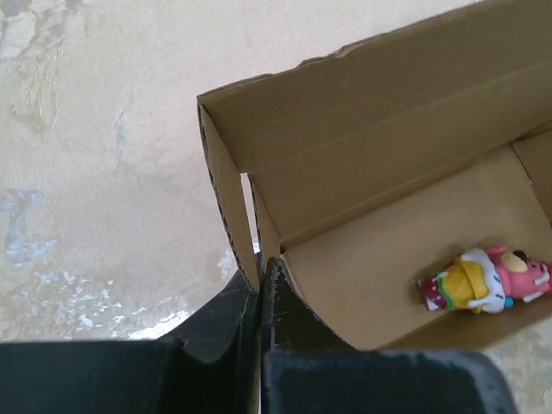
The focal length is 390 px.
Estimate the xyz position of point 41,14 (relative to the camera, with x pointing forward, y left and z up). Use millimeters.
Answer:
(316, 188, 154)

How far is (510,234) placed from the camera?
0.859ft

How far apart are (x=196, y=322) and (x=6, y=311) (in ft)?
0.776

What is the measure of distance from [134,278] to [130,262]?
1.1cm

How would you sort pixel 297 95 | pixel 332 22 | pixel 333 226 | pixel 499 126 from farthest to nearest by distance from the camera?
pixel 332 22, pixel 333 226, pixel 499 126, pixel 297 95

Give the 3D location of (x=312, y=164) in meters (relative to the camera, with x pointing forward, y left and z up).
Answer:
(0.141, -0.013, 0.015)

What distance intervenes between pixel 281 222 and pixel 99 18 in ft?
0.817

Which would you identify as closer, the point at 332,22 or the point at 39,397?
the point at 39,397

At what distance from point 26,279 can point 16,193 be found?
6.2 centimetres

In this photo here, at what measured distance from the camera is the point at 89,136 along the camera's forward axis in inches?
11.42

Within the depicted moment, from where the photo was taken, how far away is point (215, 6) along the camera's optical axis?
12.62 inches

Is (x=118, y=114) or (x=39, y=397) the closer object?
(x=39, y=397)

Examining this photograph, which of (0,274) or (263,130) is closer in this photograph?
(263,130)

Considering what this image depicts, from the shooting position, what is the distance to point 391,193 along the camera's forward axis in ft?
0.762

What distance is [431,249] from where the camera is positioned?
0.258 meters

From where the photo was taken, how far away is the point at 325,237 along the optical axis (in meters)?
0.256

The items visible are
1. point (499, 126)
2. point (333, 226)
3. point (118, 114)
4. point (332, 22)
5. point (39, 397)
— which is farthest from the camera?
point (332, 22)

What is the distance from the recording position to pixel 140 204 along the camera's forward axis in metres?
0.278

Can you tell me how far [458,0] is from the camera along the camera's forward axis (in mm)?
326

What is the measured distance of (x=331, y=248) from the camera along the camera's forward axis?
255 millimetres

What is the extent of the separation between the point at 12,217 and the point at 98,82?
0.379 ft

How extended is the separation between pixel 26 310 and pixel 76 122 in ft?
0.442

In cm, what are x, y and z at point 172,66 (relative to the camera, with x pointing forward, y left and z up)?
(30.6, 8.1, 10.9)
